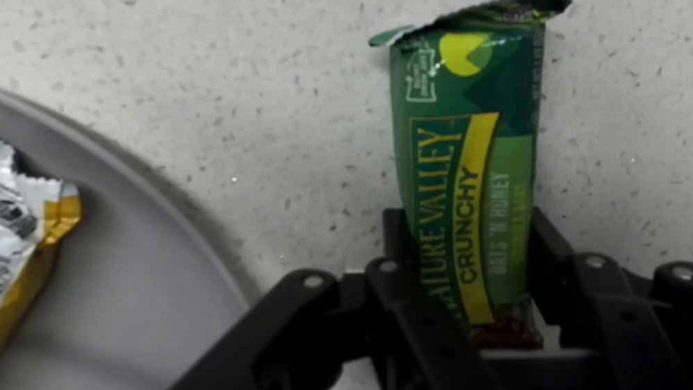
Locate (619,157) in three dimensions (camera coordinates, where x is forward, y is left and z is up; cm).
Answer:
(17.2, -9.6, 1.3)

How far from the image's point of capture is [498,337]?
15.6cm

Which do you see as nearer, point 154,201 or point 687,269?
point 687,269

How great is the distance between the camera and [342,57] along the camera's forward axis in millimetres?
157

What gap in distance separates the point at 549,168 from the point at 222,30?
0.117 meters

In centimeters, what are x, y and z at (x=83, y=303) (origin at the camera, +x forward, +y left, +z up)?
(17.8, 9.0, -3.7)

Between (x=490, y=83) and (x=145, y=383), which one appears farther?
(x=145, y=383)

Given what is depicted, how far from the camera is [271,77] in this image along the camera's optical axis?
0.159m

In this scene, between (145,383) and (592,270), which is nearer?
(592,270)

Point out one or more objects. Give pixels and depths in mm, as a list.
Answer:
- green snack bar [470, 171]: 140 mm
- grey plate [145, 275]: 174 mm

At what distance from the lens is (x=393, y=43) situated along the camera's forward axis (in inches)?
5.57

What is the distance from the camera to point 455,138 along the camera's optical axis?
0.138 metres

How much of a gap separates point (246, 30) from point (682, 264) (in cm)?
13.6

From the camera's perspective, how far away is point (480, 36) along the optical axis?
128 mm

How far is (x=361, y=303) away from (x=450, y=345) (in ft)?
0.122

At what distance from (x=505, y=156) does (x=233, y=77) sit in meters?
0.086

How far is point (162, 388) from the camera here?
0.190m

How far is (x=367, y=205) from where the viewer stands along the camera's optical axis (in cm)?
17.5
